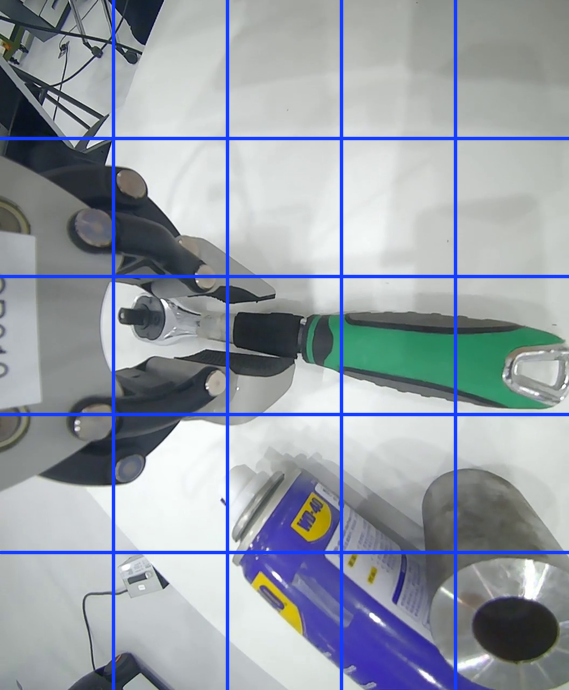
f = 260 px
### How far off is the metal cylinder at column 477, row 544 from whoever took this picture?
0.06 metres or so.

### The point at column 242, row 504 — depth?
Depth: 0.10 metres.

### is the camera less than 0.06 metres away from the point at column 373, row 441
No

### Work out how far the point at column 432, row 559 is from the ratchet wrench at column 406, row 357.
They're about 0.06 metres apart.

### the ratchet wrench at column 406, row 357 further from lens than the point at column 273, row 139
No

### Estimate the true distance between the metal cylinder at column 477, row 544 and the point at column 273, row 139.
It's about 0.19 metres.

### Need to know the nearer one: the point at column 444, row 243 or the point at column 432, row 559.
The point at column 432, row 559, by the look of it.

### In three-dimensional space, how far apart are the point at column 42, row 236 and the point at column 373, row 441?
The distance is about 0.13 metres.

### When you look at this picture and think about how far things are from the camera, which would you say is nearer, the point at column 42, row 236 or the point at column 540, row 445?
the point at column 42, row 236

